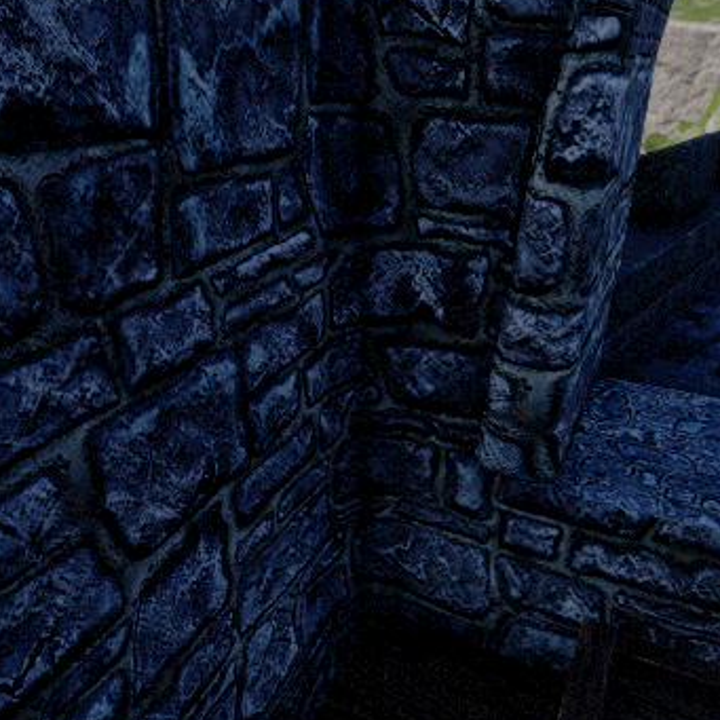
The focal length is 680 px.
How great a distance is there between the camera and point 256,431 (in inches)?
161

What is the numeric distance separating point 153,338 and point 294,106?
1.61m

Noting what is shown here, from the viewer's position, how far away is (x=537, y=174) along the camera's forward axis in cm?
387

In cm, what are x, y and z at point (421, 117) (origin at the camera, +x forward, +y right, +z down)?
(428, 38, -152)

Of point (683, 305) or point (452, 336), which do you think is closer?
point (452, 336)

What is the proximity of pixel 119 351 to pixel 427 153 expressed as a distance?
7.96 ft

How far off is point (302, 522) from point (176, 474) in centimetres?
168

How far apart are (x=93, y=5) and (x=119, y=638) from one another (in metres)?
2.78

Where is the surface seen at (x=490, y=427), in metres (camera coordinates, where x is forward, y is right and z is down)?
(4.64, 0.89, 0.47)

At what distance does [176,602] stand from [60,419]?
1.47 m

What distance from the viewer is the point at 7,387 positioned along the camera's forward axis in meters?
2.43

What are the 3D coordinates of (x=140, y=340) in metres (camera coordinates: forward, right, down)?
(3.02, -0.99, -0.08)

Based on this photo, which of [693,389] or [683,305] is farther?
[683,305]

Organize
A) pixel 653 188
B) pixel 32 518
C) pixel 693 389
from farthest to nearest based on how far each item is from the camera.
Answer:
pixel 653 188 > pixel 693 389 > pixel 32 518

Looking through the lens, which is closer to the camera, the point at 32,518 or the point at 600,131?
the point at 32,518

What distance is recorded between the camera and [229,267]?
3.52 m

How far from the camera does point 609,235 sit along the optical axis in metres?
4.71

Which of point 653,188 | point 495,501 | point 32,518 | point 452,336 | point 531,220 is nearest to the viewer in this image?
point 32,518

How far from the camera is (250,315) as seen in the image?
3.79m

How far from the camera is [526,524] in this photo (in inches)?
201

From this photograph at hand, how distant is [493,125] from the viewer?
4.11 metres

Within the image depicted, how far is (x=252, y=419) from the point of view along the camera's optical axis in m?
4.01

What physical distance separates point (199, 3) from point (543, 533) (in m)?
4.11
